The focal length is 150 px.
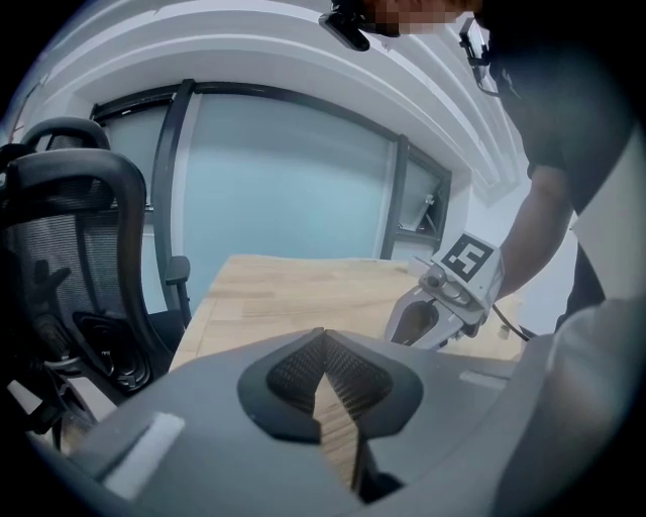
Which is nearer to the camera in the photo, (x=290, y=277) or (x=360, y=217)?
(x=290, y=277)

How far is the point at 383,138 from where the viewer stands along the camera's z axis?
112.3 cm

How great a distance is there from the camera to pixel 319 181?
1.046 metres

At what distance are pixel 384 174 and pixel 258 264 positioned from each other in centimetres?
129.3

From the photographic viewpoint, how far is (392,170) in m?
1.215

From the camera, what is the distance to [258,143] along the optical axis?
0.826 metres

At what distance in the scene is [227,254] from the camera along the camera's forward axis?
953 mm

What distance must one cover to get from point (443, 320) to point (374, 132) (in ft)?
4.935

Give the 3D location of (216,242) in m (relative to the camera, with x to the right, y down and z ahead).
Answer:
(-0.726, -0.087, 0.905)

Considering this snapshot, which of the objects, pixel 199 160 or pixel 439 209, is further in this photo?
pixel 439 209

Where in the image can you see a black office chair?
(71, 251)

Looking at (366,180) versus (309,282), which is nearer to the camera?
(309,282)

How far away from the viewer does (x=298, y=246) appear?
1.126 meters

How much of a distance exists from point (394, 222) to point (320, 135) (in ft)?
3.079

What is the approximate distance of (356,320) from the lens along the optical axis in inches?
12.01

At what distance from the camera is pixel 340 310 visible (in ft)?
1.101

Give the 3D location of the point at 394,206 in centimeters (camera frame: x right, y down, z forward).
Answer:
(62.4, -43.8, 124.6)

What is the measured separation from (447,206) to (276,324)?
86.94 inches
